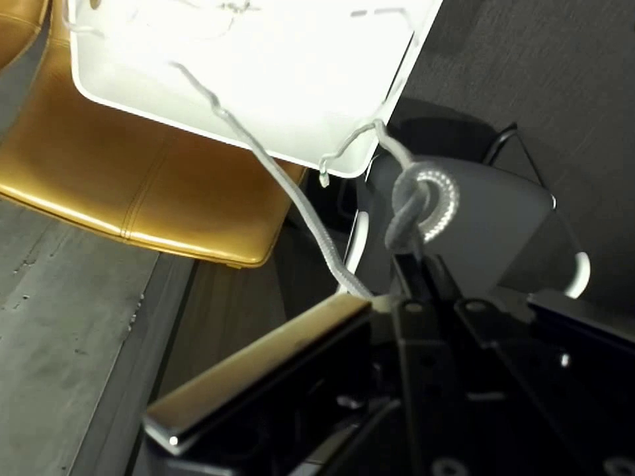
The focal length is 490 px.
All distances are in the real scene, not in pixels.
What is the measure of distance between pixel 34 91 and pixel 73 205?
0.184 meters

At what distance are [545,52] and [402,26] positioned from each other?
98.3cm

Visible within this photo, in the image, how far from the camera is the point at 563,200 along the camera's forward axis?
1.714m

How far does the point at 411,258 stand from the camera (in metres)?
0.156

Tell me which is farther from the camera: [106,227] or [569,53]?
[569,53]

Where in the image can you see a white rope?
[407,198]

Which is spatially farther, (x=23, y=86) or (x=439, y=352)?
(x=23, y=86)

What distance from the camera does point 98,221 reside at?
604 mm

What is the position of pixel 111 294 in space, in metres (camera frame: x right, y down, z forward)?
(-0.271, 0.075, 0.652)

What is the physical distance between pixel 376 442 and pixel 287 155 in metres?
0.587

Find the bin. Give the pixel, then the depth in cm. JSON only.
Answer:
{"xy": [133, 109], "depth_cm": 62.3}

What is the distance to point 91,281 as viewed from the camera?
655mm

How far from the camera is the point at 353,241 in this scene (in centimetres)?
103.9

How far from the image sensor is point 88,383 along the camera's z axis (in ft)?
1.846

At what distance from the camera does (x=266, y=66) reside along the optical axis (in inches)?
28.11

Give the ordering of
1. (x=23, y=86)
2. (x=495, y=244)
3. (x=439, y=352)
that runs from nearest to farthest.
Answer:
(x=439, y=352)
(x=23, y=86)
(x=495, y=244)

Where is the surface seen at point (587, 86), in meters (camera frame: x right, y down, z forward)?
(0.821, -0.460, 1.444)

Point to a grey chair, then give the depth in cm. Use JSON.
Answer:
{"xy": [483, 219], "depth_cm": 124.0}

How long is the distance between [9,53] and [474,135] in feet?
4.307

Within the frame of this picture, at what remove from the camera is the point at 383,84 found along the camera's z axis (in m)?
0.641
